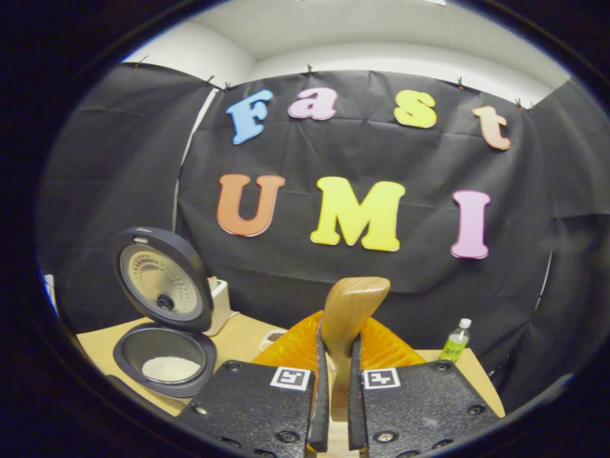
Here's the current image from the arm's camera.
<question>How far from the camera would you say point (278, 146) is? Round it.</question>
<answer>87 cm</answer>
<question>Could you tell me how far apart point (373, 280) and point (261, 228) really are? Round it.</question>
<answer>79 cm</answer>
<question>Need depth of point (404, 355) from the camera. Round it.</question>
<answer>7 cm</answer>
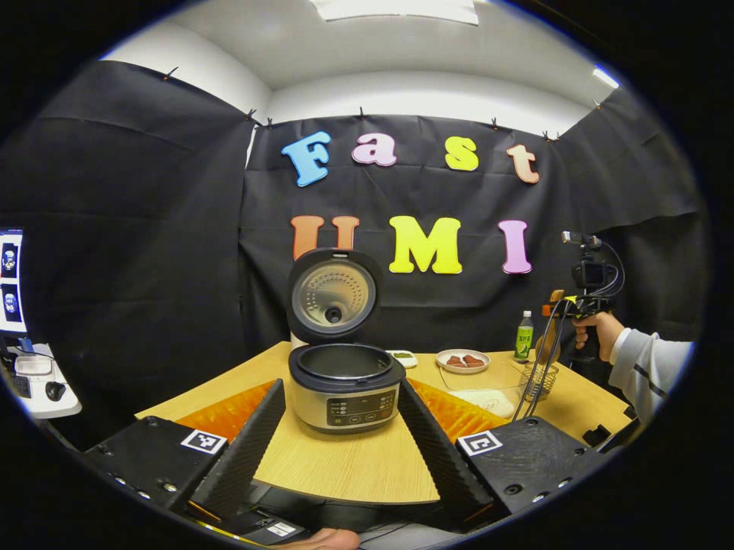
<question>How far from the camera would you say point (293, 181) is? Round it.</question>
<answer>107 cm</answer>
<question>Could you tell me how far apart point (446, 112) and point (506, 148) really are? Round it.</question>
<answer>43 cm</answer>
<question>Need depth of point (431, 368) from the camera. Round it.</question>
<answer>73 cm</answer>
